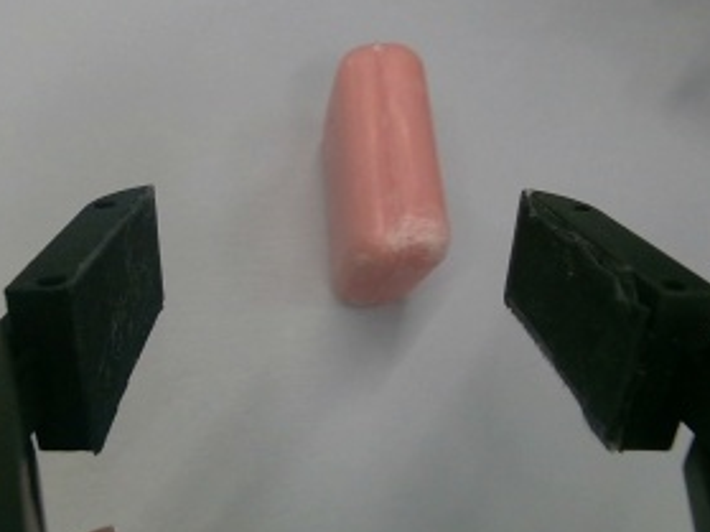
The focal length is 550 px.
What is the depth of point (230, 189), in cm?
21.5
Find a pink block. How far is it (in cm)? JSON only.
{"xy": [382, 174], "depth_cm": 16.1}
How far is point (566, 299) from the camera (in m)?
0.090
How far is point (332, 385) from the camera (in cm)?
19.0
